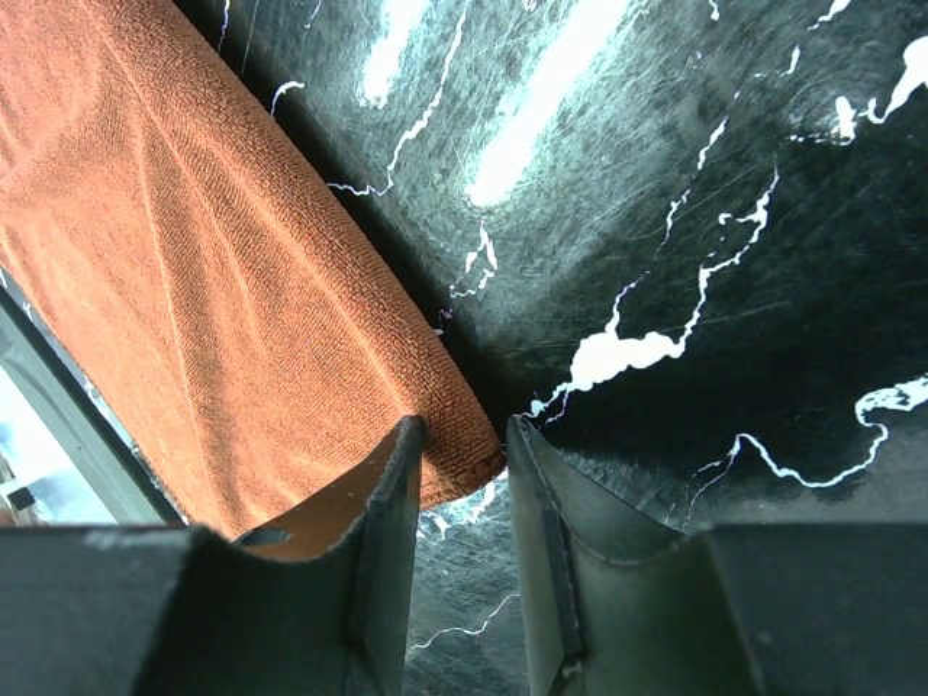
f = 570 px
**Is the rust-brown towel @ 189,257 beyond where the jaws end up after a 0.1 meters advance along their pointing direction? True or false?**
False

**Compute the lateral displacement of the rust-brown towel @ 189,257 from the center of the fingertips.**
About 10.2 centimeters to the left, I think.

